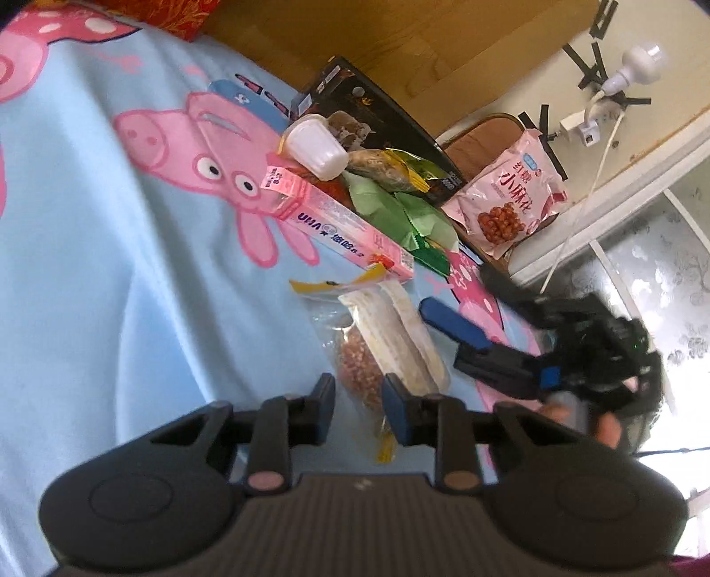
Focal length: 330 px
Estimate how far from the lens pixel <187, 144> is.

0.163 metres

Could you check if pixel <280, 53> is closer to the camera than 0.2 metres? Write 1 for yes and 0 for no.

0

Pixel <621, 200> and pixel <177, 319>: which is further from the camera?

pixel <621, 200>

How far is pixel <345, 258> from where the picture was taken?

0.229 metres

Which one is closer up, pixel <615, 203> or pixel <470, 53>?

pixel <470, 53>

